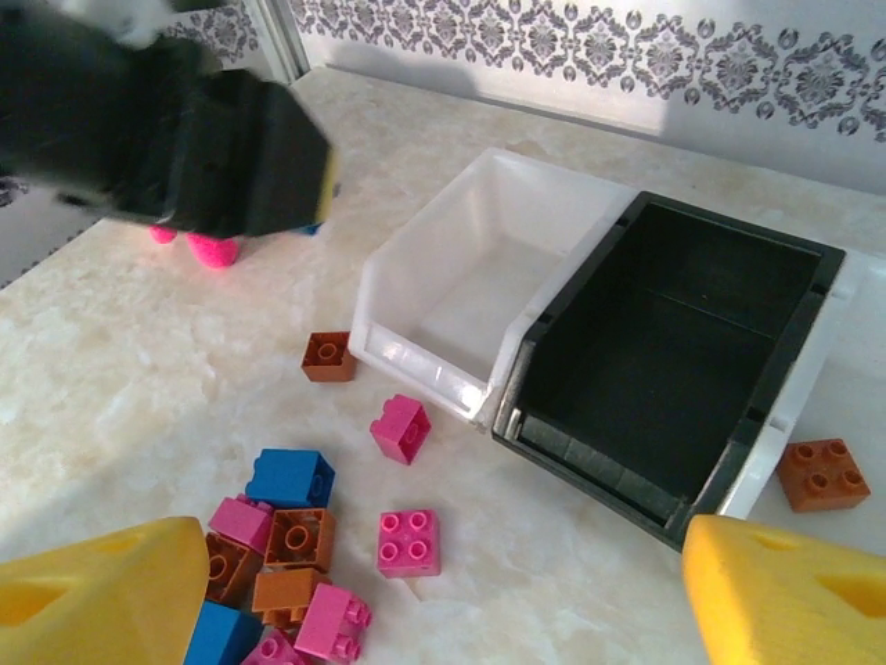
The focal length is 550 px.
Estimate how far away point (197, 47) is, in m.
0.177
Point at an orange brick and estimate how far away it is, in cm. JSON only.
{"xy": [821, 474], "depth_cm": 27.7}
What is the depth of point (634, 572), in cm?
28.8
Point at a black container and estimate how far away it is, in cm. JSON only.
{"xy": [663, 333], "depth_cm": 37.4}
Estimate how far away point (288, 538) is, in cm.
31.1
